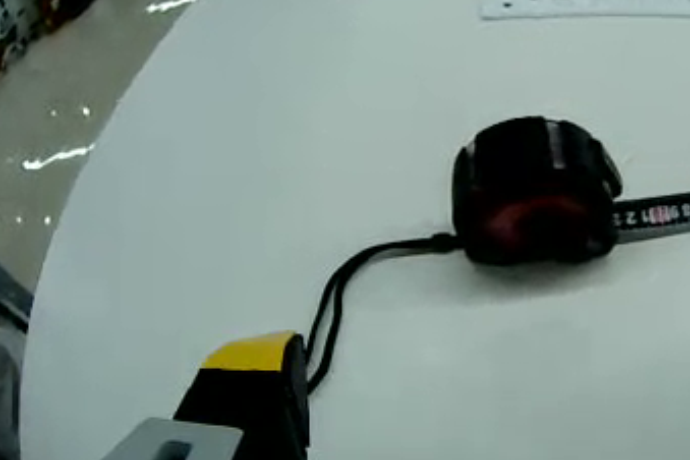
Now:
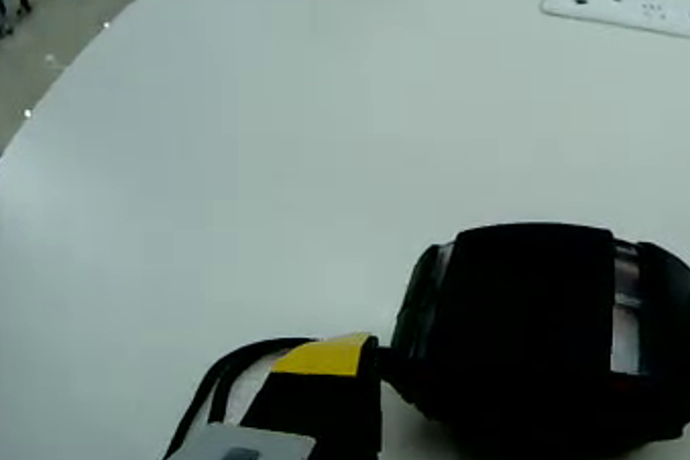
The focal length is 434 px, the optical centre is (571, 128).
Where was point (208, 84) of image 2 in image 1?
[250, 118]
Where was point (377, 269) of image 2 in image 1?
[420, 196]
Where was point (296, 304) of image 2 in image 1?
[374, 230]
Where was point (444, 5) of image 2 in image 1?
[410, 26]
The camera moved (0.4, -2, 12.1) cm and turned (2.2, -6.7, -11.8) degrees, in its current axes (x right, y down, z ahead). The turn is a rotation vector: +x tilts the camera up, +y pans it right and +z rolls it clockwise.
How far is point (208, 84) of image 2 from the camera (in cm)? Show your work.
Match in image 1: (250, 118)
Lens distortion: too large to triangulate
Depth by eye ≈ 20.9 cm
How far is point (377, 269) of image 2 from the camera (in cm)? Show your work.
Match in image 1: (420, 196)
Lens distortion: too large to triangulate
Depth by eye ≈ 15.8 cm
